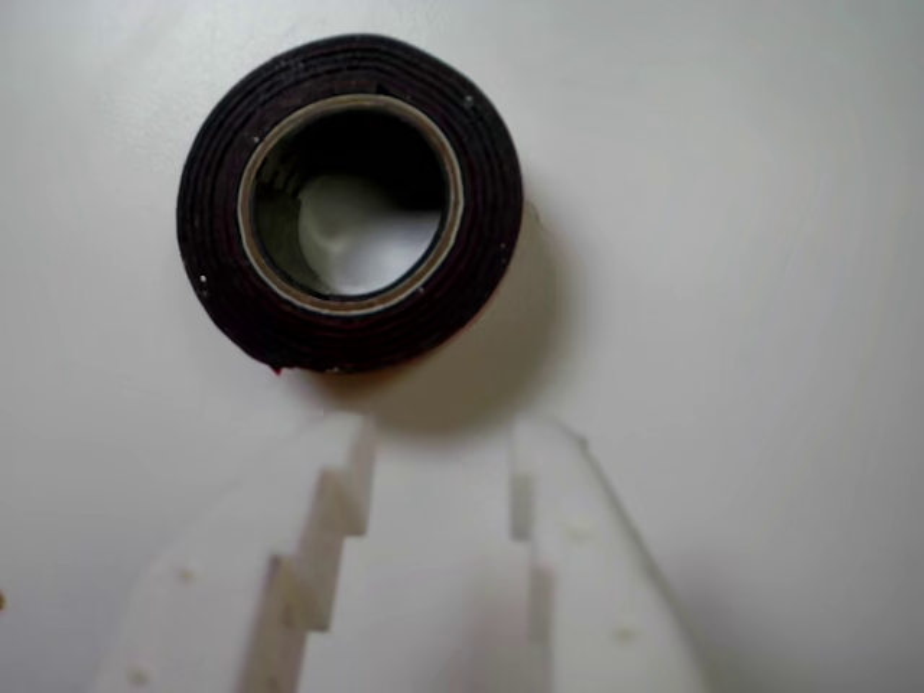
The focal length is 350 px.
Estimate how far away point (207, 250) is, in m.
0.141
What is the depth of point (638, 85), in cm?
17.8
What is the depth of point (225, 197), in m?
0.142
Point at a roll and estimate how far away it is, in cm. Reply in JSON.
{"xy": [230, 295], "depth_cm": 14.1}
